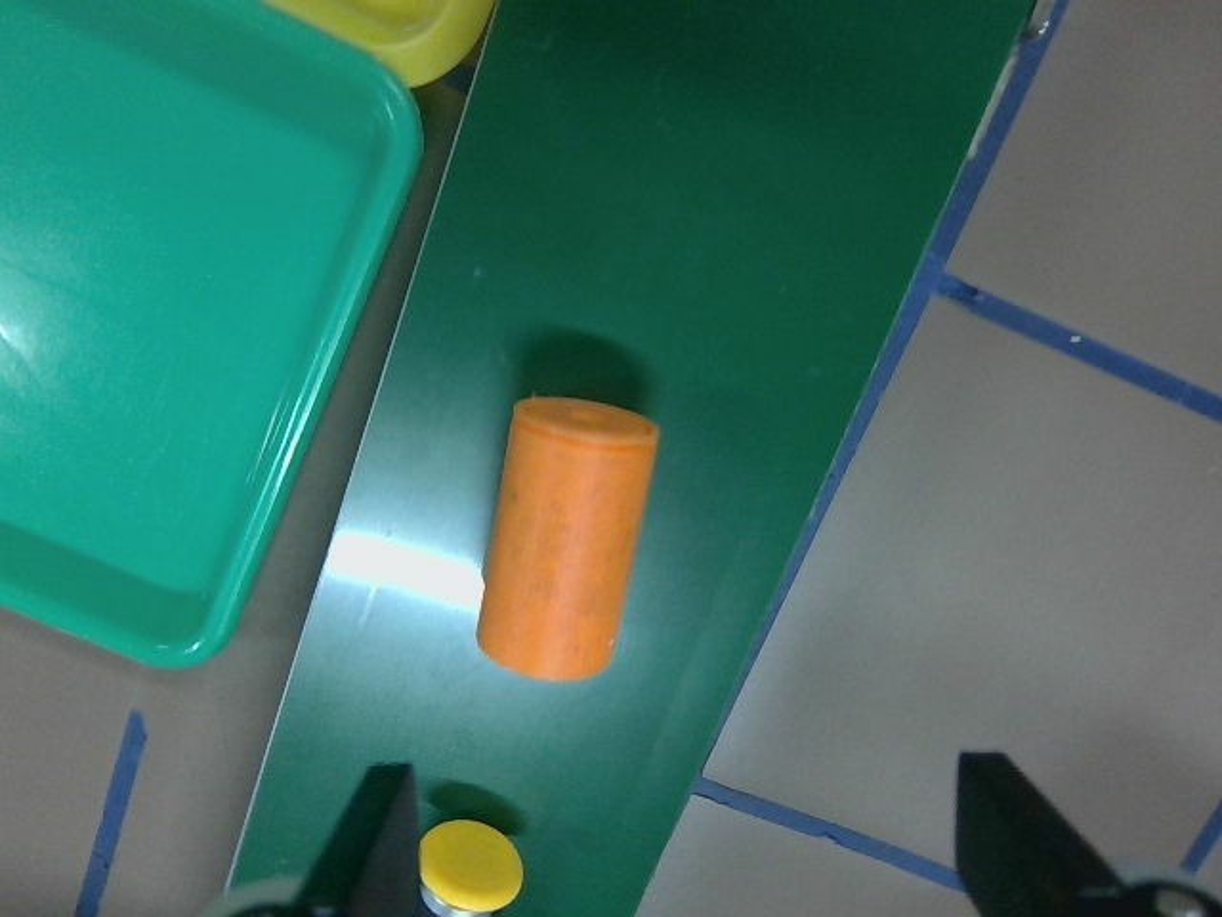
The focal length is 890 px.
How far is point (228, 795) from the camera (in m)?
0.401
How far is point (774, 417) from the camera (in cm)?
29.2
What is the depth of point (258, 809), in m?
0.323
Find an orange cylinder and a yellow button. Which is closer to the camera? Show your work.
Orange cylinder: pixel (579, 457), depth ≈ 25.7 cm
Yellow button: pixel (468, 860), depth ≈ 31.5 cm
Compare the depths: 25.7 < 31.5
Answer: orange cylinder
